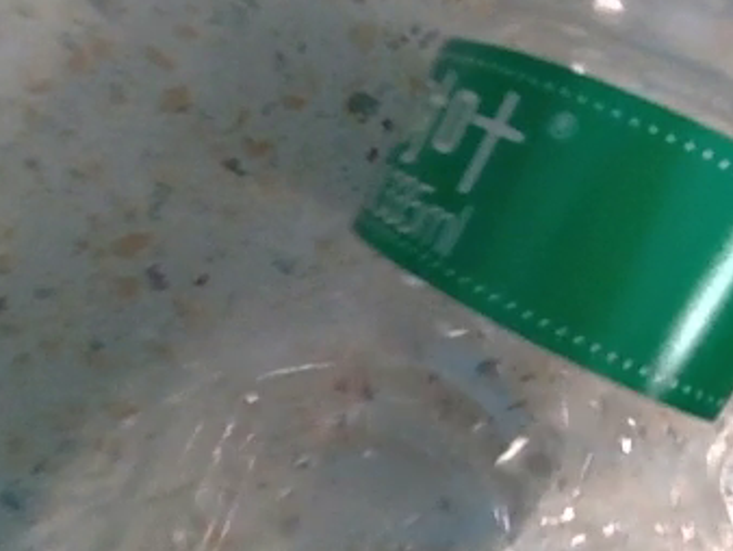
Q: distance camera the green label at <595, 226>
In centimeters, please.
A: 7.1
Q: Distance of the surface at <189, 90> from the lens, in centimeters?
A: 10.3
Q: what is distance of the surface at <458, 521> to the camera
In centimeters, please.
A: 11.2
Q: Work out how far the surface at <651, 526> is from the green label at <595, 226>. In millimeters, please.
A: 60
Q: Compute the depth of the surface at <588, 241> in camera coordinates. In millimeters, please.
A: 71
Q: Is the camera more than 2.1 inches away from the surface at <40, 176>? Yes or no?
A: yes
